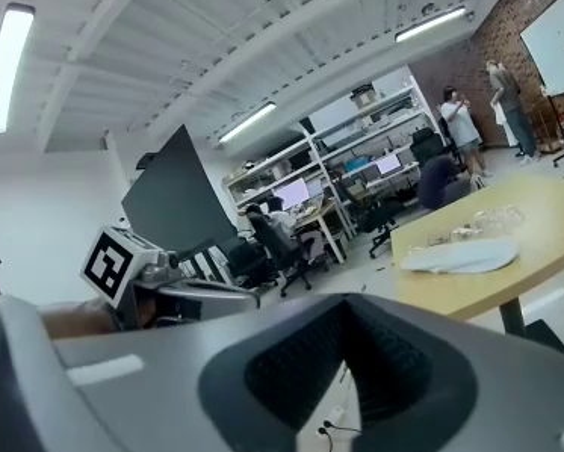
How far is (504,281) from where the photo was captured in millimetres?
297

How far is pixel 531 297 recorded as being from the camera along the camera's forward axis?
0.800 meters

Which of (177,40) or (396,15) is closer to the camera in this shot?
(177,40)

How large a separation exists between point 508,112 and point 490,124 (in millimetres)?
2057

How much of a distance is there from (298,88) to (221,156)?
209.2 centimetres

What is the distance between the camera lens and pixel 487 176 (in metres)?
2.518

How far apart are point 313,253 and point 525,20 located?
438.7cm

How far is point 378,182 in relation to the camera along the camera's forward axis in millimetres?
2999

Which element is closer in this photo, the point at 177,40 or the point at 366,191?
the point at 177,40

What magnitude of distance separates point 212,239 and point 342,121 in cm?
288.6

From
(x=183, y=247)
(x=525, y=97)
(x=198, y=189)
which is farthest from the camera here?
(x=525, y=97)

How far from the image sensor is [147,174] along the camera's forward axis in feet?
5.193

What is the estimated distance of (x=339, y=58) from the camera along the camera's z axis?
3.096 metres

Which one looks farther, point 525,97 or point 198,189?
point 525,97

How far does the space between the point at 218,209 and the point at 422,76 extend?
5.644 m

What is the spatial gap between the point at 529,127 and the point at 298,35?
3576 mm

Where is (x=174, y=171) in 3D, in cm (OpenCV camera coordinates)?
(-67.9, -31.3, 140.9)

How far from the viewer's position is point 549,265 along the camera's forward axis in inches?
9.28

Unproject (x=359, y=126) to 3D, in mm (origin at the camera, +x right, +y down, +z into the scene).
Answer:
(1309, -1756, 3592)

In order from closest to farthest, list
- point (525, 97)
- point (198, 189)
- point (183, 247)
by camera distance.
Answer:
point (198, 189)
point (183, 247)
point (525, 97)

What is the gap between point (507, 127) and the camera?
6.762ft

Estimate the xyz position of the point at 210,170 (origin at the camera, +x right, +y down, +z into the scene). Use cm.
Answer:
(-137.7, -101.8, 435.4)

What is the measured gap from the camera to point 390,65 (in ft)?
9.841
